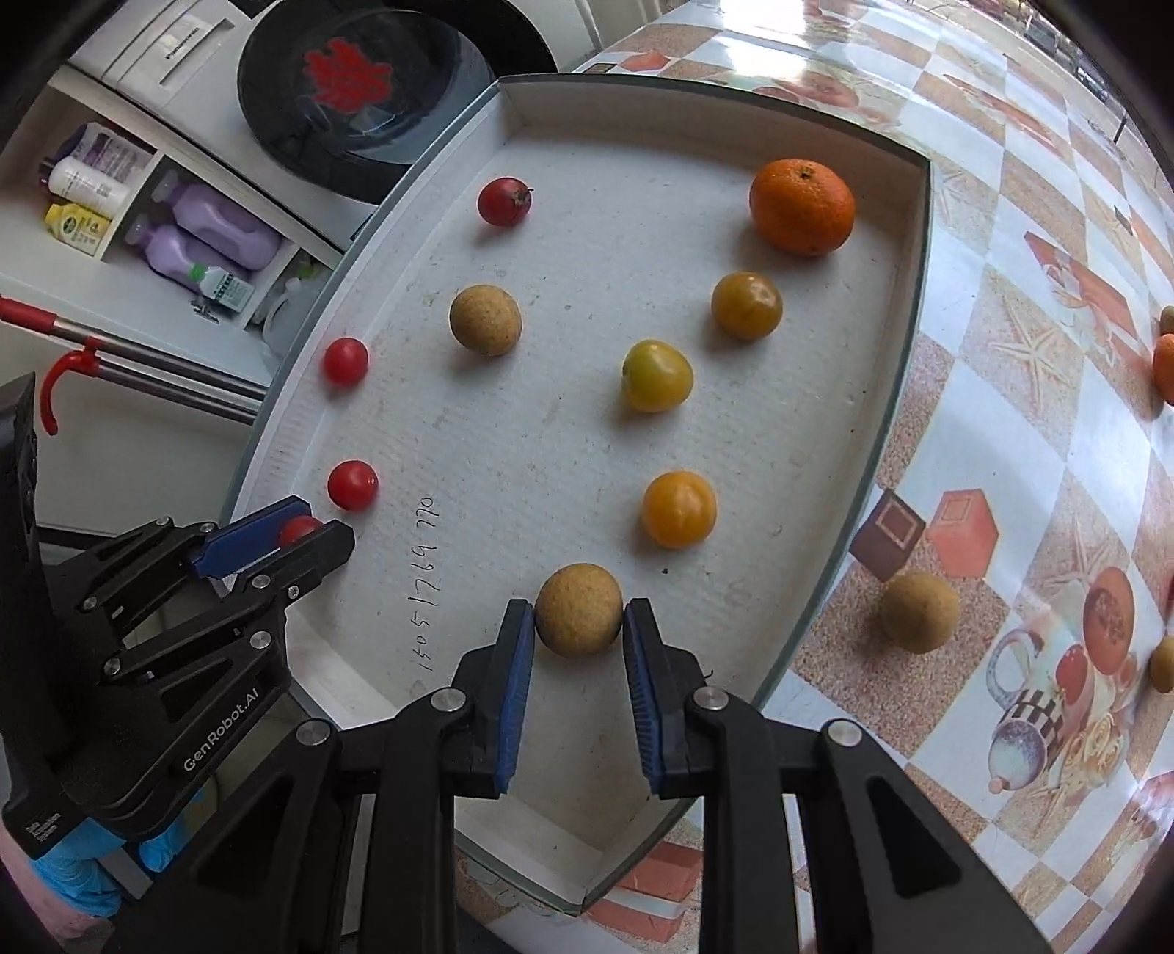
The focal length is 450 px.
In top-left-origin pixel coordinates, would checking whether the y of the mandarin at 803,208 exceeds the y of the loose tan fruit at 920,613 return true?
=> no
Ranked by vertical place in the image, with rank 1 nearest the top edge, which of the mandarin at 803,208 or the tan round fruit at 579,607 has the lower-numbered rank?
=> the mandarin
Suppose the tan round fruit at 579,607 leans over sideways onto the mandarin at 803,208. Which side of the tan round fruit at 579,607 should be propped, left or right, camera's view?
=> right
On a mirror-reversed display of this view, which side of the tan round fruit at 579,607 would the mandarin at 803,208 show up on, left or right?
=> left
